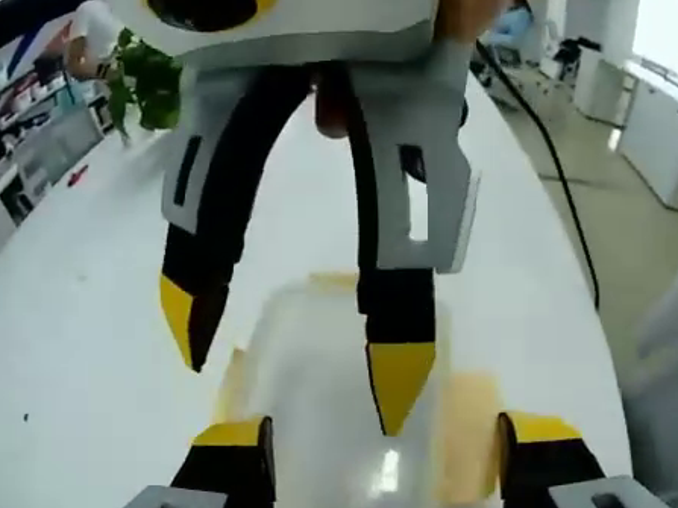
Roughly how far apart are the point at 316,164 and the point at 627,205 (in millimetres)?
2237

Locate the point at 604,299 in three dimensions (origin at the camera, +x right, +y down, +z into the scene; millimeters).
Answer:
(1199, 199, 1091)

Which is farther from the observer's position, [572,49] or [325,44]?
[572,49]

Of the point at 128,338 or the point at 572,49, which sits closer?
the point at 128,338

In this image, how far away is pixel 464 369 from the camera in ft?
0.69

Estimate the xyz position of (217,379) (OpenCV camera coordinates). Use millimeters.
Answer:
(-100, 98, 232)

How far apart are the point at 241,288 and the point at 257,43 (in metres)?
0.25

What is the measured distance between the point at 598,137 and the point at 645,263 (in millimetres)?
1786

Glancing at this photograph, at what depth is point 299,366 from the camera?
0.23 metres

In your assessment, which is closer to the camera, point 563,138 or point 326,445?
point 326,445

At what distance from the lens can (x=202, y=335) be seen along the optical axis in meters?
0.13

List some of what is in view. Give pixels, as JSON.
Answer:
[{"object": "white counter", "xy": [76, 404]}]

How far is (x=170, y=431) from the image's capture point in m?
0.20

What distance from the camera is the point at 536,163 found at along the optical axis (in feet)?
6.15

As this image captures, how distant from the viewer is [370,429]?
192mm

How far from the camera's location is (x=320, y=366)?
23.1 centimetres

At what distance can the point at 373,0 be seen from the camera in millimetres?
54

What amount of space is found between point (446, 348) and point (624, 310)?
4.793ft
